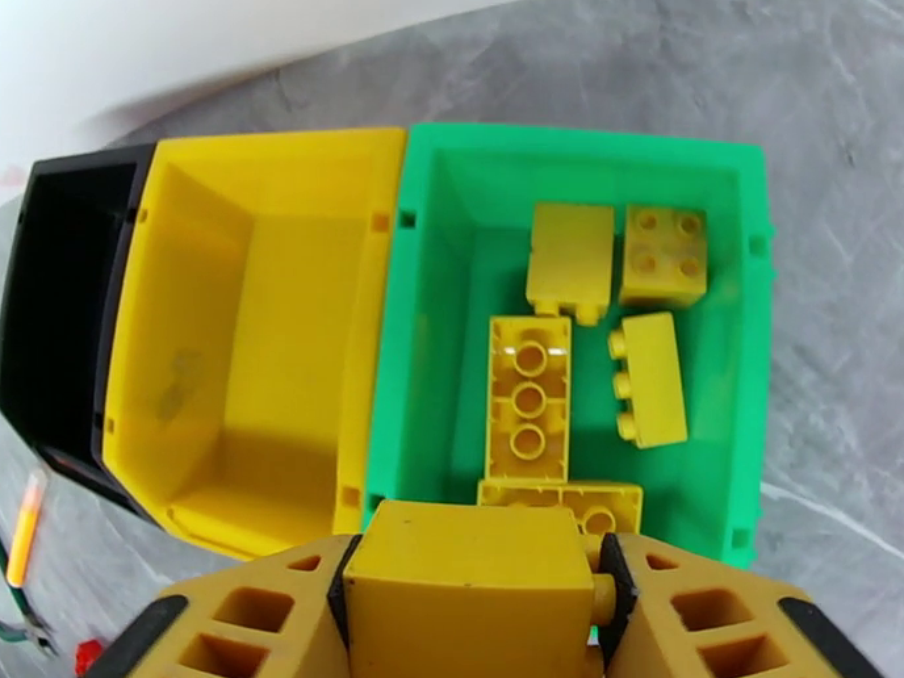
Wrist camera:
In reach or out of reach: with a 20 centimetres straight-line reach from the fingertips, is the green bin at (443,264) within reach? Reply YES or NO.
YES.
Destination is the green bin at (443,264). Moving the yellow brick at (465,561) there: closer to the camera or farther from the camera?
farther
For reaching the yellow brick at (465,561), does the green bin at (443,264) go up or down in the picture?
down
